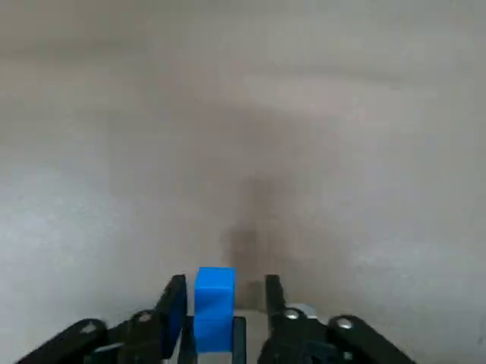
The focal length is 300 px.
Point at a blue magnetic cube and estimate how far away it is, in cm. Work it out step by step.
Pixel: (215, 282)
Opposite edges: (214, 268), (214, 319)
Apparent size = 319 - 268 = 51 px
Actual size ~ 2.2 cm
Depth = focal length * actual size / apparent size = 300 * 2.2 / 51 = 12.9 cm
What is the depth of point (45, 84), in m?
0.162
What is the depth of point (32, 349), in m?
0.202
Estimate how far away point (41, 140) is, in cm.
17.0
